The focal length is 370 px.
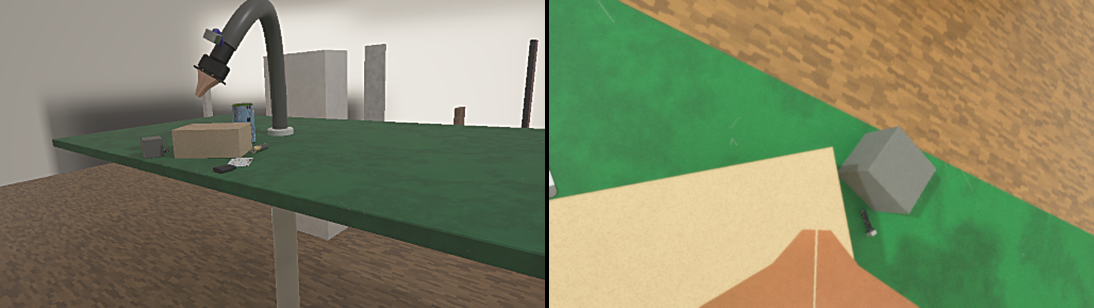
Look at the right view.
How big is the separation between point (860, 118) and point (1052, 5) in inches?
64.72

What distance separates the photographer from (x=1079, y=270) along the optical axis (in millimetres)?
501

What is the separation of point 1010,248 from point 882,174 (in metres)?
0.246

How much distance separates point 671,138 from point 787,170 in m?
0.099

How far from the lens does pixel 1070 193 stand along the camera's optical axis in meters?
2.160

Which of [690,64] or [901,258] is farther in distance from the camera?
[901,258]

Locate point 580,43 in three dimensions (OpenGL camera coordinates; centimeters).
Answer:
(-16.1, 7.4, -24.6)

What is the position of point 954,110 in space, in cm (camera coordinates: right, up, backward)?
(63.3, 20.7, -175.2)

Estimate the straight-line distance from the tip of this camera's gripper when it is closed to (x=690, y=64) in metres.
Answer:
0.197

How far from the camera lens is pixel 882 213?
0.352 metres

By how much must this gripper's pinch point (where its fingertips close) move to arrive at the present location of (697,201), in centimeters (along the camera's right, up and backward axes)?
(-6.5, 1.0, -5.9)

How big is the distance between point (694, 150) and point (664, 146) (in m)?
0.021

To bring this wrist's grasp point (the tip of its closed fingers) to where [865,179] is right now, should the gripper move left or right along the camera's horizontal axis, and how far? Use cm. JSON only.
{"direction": "right", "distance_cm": 3.8}

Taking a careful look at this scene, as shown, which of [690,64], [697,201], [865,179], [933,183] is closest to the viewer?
[697,201]

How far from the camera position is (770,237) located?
219 mm

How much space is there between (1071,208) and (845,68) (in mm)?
1659

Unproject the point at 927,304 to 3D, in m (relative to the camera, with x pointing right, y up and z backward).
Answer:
(0.106, -0.151, -0.369)

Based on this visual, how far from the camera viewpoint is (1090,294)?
50.8 centimetres

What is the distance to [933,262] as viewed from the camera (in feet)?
1.238

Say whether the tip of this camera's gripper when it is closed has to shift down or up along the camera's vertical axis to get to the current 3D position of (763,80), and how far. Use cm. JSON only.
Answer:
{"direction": "up", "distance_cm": 9.7}

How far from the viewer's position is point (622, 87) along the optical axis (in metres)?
0.255

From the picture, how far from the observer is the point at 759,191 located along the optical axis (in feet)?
0.714

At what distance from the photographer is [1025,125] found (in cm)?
200.9

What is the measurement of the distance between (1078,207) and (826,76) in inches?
71.04

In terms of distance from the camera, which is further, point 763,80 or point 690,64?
point 763,80

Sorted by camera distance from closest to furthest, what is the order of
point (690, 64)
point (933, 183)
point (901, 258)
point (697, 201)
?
point (697, 201)
point (690, 64)
point (901, 258)
point (933, 183)
